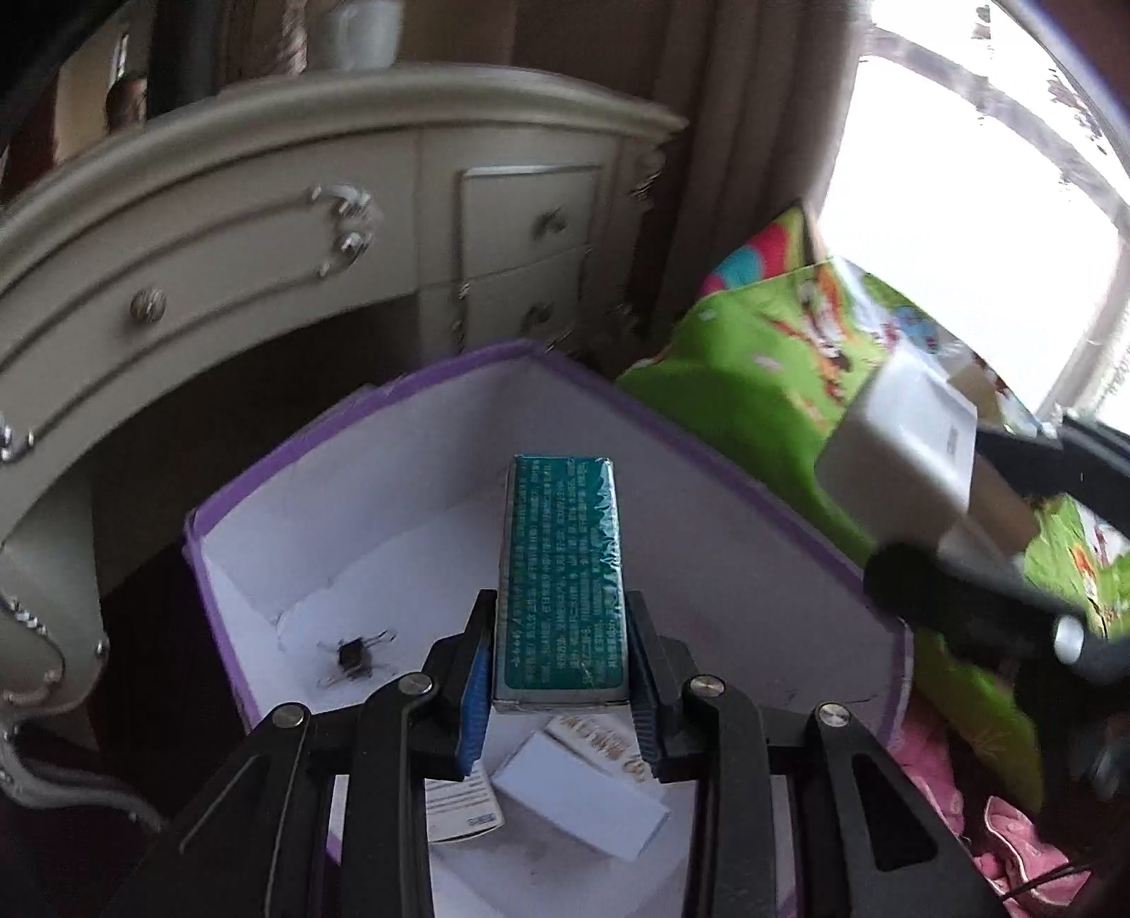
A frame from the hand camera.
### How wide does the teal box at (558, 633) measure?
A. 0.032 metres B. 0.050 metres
A. 0.032 metres

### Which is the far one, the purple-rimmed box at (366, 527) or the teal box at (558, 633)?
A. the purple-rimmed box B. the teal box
A. the purple-rimmed box

